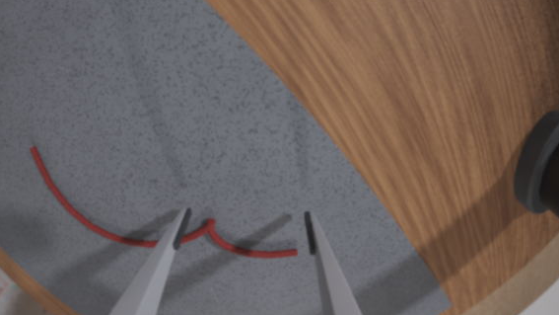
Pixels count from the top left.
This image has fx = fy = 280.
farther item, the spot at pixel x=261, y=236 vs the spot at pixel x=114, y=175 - The spot at pixel x=261, y=236.
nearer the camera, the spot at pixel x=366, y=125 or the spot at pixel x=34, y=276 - The spot at pixel x=366, y=125.
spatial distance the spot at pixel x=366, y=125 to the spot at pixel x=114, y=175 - 15 centimetres.
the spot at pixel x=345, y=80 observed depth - 13 centimetres.
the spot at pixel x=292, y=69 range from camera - 13 centimetres.
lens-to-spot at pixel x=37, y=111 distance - 12 centimetres.
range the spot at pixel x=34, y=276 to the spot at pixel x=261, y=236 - 25 centimetres.
